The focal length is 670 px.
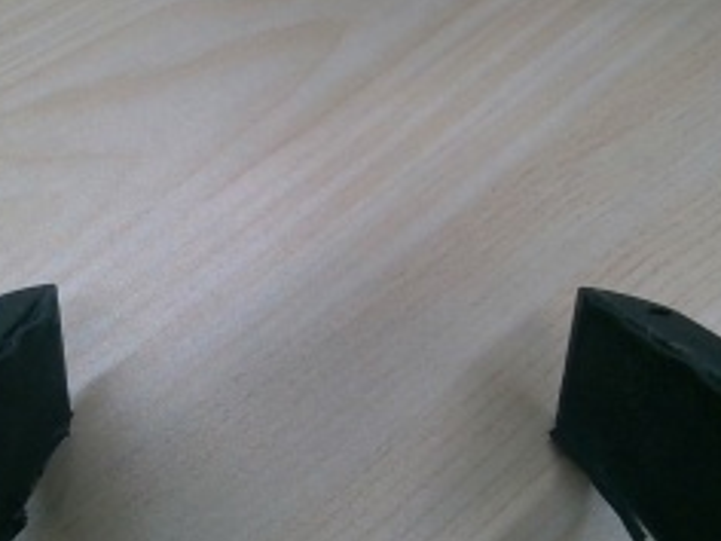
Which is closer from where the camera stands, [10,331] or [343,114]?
[10,331]

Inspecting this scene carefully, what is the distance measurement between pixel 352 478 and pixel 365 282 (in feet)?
0.11

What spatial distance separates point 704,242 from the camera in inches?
5.21

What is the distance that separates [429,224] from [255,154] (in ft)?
0.12

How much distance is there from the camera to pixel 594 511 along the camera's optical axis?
104mm

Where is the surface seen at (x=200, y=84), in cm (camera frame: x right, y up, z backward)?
(-3.4, 3.9, -13.6)

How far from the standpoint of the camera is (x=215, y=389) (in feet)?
0.34

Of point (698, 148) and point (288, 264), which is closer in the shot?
point (288, 264)

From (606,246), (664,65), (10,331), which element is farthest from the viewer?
(664,65)

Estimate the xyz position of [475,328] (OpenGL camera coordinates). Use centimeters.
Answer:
(1.9, -1.0, -11.7)

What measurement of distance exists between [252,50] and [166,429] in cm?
8.4

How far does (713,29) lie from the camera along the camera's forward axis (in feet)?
0.54

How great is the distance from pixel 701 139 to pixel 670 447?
8.9 centimetres

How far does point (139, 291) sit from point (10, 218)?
2.9 centimetres

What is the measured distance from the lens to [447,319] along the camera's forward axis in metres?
0.12

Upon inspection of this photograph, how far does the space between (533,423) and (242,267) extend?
2.14 inches

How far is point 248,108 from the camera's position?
135mm

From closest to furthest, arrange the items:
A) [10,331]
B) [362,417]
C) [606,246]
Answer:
[10,331], [362,417], [606,246]

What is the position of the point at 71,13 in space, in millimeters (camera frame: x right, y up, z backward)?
(-64, 58, -142)

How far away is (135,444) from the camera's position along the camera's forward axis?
0.320 ft

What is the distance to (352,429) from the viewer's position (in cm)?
10.4

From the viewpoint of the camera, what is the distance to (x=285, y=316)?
4.42 inches

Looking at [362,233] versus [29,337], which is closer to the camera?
[29,337]
